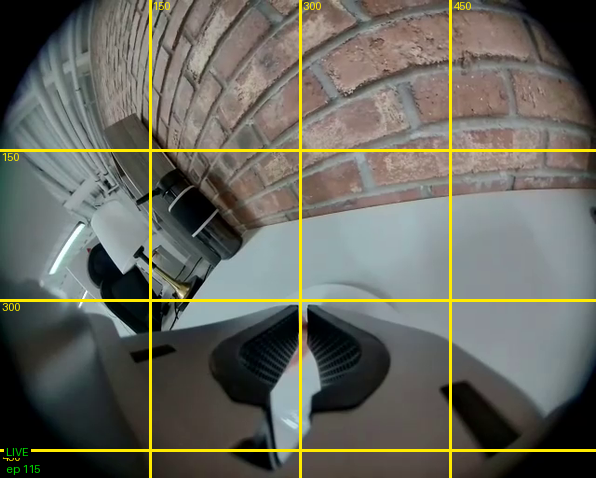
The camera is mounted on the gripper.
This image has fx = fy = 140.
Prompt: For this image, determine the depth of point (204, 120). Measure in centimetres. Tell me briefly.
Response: Roughly 18.7 cm from the viewpoint.

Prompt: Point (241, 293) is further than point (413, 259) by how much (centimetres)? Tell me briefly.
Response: 10.5 cm farther.

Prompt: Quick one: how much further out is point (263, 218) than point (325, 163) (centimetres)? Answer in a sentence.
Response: Point (263, 218) sits 16.7 cm further back.

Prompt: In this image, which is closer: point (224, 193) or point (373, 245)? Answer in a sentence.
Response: The closer one is point (373, 245).

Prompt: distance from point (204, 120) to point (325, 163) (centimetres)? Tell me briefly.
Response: Around 24.7 cm.

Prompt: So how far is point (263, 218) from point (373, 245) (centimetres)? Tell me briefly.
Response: Just about 26.7 cm.

